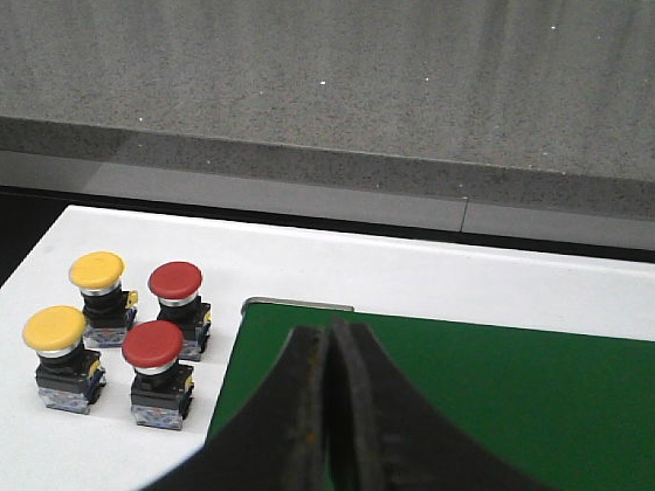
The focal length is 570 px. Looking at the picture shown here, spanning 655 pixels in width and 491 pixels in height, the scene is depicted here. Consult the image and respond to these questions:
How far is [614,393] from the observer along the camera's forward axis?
0.360 metres

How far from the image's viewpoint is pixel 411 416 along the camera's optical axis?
78 millimetres

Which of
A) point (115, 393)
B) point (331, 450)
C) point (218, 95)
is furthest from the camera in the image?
point (218, 95)

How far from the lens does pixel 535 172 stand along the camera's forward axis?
0.519m

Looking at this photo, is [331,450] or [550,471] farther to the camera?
[550,471]

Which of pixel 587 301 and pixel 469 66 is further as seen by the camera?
pixel 469 66

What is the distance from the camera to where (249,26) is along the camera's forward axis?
0.792m

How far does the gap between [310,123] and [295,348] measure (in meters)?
0.490

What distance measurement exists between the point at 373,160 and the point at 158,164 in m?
0.215

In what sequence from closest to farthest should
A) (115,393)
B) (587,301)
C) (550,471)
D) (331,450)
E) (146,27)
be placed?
(331,450)
(550,471)
(115,393)
(587,301)
(146,27)

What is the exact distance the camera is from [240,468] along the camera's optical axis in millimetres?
63

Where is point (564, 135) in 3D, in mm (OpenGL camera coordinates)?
(237, 111, -575)

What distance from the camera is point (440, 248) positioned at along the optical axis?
1.899 ft

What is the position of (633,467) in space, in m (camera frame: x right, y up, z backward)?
(0.168, -0.122, -0.321)

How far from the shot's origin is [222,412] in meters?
0.340

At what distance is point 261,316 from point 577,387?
0.208 meters

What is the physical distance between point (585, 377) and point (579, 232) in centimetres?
23.8

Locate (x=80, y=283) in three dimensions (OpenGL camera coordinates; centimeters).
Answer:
(-17.6, -2.7, -41.2)

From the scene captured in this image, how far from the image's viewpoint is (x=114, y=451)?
1.280 ft

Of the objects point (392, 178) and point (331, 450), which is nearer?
point (331, 450)

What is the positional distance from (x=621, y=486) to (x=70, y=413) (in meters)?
0.352

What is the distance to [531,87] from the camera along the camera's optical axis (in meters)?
0.668

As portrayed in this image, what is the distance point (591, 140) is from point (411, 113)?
0.584 feet
